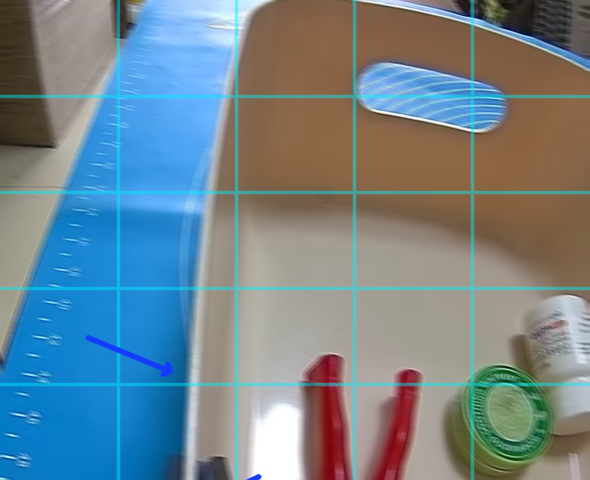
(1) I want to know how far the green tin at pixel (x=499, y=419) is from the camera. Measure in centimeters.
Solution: about 21.8 cm
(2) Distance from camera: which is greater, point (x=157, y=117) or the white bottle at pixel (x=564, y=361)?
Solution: point (x=157, y=117)
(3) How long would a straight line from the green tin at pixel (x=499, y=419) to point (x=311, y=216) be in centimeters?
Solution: about 14.0 cm
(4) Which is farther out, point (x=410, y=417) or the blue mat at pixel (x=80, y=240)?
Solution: the blue mat at pixel (x=80, y=240)
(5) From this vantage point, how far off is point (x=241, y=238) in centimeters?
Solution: about 26.7 cm
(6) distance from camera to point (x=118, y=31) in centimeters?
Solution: about 122.2 cm
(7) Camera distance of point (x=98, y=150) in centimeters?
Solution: about 31.5 cm
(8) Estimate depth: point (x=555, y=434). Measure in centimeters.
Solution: about 23.0 cm
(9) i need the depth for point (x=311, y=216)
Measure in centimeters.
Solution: about 29.3 cm
